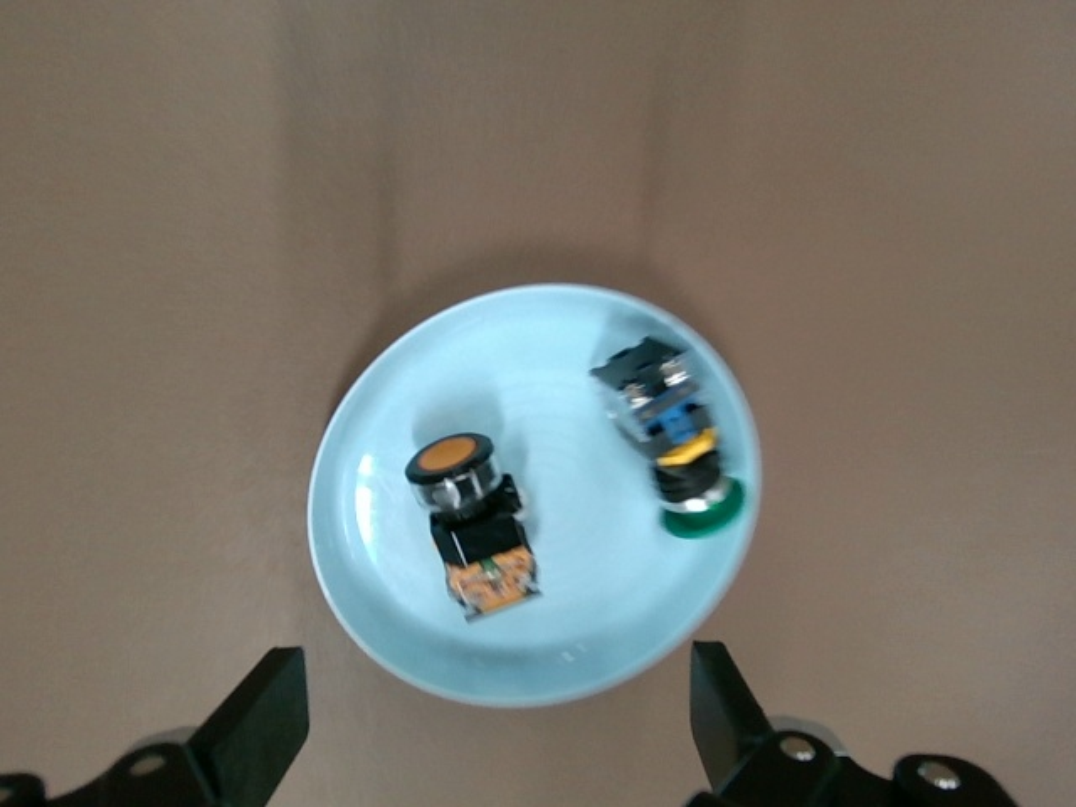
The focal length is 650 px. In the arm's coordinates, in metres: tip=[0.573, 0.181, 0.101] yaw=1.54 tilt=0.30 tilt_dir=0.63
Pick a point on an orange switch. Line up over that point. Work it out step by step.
Orange switch: at (468, 513)
Where the gripper would land: (472, 509)
Gap right in the image ≈ -0.002 m
Gap up in the image ≈ -0.002 m
Image right, in the arm's axes = (cos(yaw), sin(yaw)) = (cos(1.54), sin(1.54)) = (0.031, 1.000)
Image up, in the arm's axes = (-sin(yaw), cos(yaw)) = (-1.000, 0.031)
Move = gap right * image right + gap up * image up = -0.002 * (0.031, 1.000) + (-0.002) * (-1.000, 0.031) = (0.002, -0.002) m
Target = tip + move = (0.573, 0.181) + (0.002, -0.002) = (0.575, 0.179) m
Distance to move = sqrt(0.002^2 + (-0.002)^2) = 0.003 m
Lined up before moving (within 0.02 m)? 0.003 < 0.02, so yes
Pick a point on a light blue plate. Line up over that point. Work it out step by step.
Light blue plate: at (572, 580)
Where the gripper would land: (472, 509)
Gap right in the image ≈ 0.045 m
Gap up in the image ≈ -0.058 m
Image right, in the arm's axes = (cos(yaw), sin(yaw)) = (cos(1.54), sin(1.54)) = (0.031, 1.000)
Image up, in the arm's axes = (-sin(yaw), cos(yaw)) = (-1.000, 0.031)
Move = gap right * image right + gap up * image up = 0.045 * (0.031, 1.000) + (-0.058) * (-1.000, 0.031) = (0.059, 0.043) m
Target = tip + move = (0.573, 0.181) + (0.059, 0.043) = (0.632, 0.224) m
Distance to move = sqrt(0.059^2 + 0.043^2) = 0.073 m
Lined up before moving (within 0.02 m)? 0.073 >= 0.02, so no
